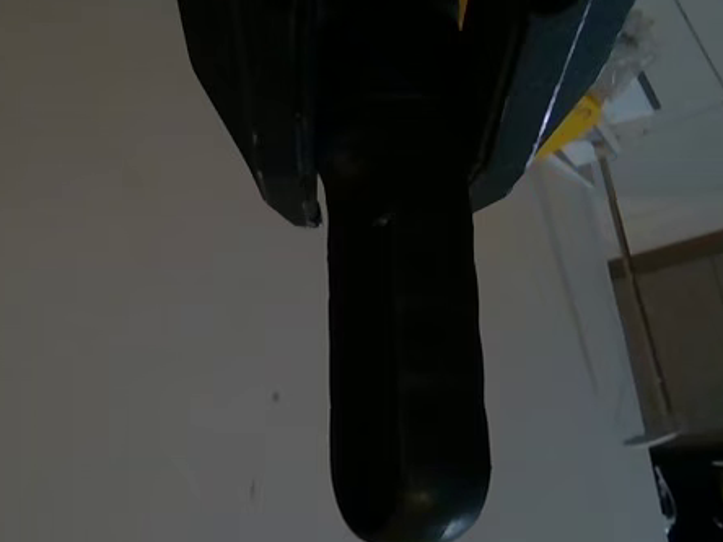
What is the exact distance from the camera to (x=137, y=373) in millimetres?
472

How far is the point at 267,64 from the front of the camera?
0.066 meters

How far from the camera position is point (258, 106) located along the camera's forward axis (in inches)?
2.73

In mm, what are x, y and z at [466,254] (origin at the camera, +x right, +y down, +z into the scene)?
(12, -2, 78)

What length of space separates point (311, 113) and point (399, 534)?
4.8 cm

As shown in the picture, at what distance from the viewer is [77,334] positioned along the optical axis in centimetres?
44.2

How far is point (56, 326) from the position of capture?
1.414 feet

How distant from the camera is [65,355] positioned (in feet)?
1.413

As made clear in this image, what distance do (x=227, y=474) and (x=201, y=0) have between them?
0.496m

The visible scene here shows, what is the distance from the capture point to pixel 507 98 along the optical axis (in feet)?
0.250

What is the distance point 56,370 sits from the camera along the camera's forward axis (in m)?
0.423

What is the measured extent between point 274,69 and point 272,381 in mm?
531

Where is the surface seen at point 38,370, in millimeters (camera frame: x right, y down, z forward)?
(-215, 66, 413)

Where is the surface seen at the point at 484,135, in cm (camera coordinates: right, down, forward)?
(1.5, -1.7, 8.3)

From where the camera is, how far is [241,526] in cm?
51.0

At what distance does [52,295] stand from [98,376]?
2.59 inches
